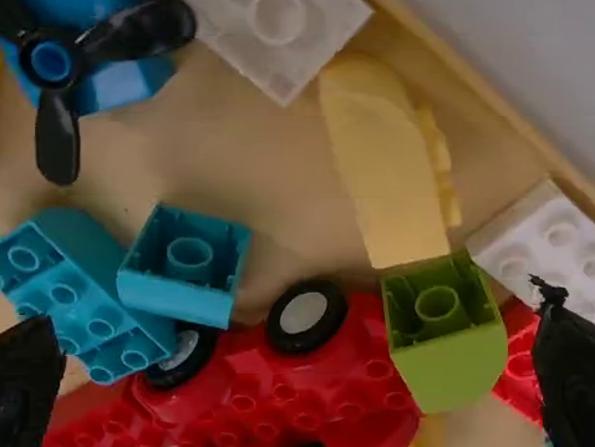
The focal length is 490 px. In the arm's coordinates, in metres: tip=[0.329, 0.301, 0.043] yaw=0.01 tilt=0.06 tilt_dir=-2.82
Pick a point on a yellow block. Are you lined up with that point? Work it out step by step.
Yellow block: pixel (390, 146)
Going straight down, the gripper lands at: (307, 181)
Offset right in the picture ≈ 0.019 m
Offset up in the picture ≈ 0.027 m
Picture right, in the arm's axes = (cos(yaw), sin(yaw)) = (cos(0.01), sin(0.01)) = (1.000, 0.010)
Picture up, in the arm's axes = (-sin(yaw), cos(yaw)) = (-0.010, 1.000)
Move = offset right × picture right + offset up × picture up = 0.019 × (1.000, 0.010) + 0.027 × (-0.010, 1.000) = (0.019, 0.027) m
Goal = tip + move = (0.329, 0.301) + (0.019, 0.027) = (0.348, 0.328) m
Length of the move = √(0.019² + 0.027²) = 0.033 m
Lined up (within 0.02 m)? 0.033 ≥ 0.02, so no
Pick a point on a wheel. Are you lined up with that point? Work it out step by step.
Wheel: pixel (306, 314)
Going straight down, the gripper lands at: (307, 181)
Offset right in the picture ≈ 0.001 m
Offset up in the picture ≈ -0.039 m
Picture right, in the arm's axes = (cos(yaw), sin(yaw)) = (cos(0.01), sin(0.01)) = (1.000, 0.010)
Picture up, in the arm's axes = (-sin(yaw), cos(yaw)) = (-0.010, 1.000)
Move = offset right × picture right + offset up × picture up = 0.001 × (1.000, 0.010) + (-0.039) × (-0.010, 1.000) = (0.001, -0.039) m
Goal = tip + move = (0.329, 0.301) + (0.001, -0.039) = (0.330, 0.262) m
Length of the move = √(0.001² + (-0.039)²) = 0.039 m
Lined up (within 0.02 m)? 0.039 ≥ 0.02, so no
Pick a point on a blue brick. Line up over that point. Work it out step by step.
Blue brick: pixel (182, 267)
Going straight down, the gripper lands at: (307, 181)
Offset right in the picture ≈ -0.035 m
Offset up in the picture ≈ -0.016 m
Picture right, in the arm's axes = (cos(yaw), sin(yaw)) = (cos(0.01), sin(0.01)) = (1.000, 0.010)
Picture up, in the arm's axes = (-sin(yaw), cos(yaw)) = (-0.010, 1.000)
Move = offset right × picture right + offset up × picture up = -0.035 × (1.000, 0.010) + (-0.016) × (-0.010, 1.000) = (-0.035, -0.016) m
Goal = tip + move = (0.329, 0.301) + (-0.035, -0.016) = (0.294, 0.285) m
Length of the move = √((-0.035)² + (-0.016)²) = 0.038 m
Lined up to begin with (within 0.02 m)? 0.038 ≥ 0.02, so no
